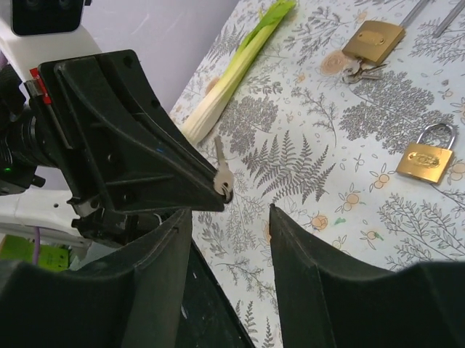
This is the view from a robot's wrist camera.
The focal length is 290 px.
Compared with the small padlock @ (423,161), the small silver key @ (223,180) is, in distance from the camera, closer.
compared to the small silver key, the small padlock is more to the right in this shot.
